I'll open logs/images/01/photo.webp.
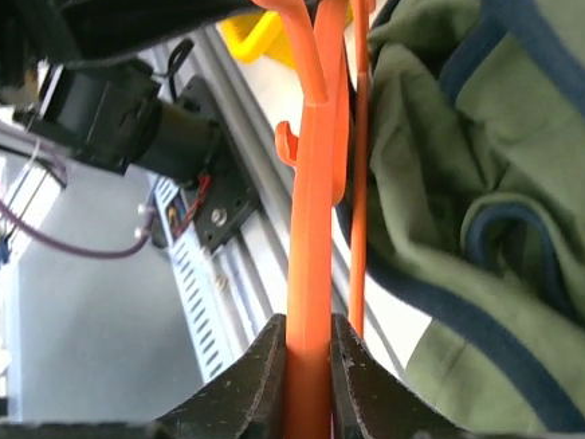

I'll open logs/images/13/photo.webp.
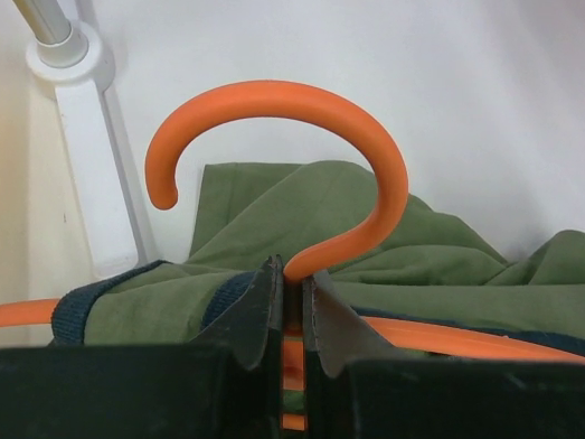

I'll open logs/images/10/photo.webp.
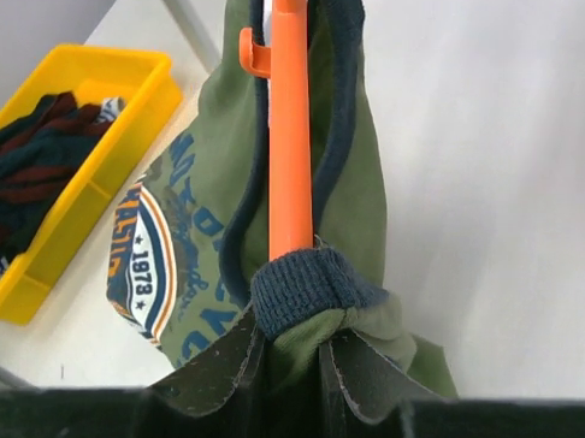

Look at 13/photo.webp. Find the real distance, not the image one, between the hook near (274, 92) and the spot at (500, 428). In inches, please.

2.5

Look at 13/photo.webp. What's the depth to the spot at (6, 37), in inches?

13.7

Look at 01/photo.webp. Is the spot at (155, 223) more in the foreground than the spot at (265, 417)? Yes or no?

no

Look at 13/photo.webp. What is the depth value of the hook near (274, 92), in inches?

3.0

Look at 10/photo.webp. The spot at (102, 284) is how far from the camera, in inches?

20.4

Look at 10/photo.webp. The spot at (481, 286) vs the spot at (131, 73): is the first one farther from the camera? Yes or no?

no

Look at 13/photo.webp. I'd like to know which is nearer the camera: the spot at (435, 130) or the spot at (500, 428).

spot at (500, 428)

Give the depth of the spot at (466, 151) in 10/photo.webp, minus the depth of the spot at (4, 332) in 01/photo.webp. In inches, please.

-14.4

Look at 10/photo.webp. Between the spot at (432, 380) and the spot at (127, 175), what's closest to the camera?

spot at (432, 380)

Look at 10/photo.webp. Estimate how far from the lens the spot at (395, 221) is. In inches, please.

16.8

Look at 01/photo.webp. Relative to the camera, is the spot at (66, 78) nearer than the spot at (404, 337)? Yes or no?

no

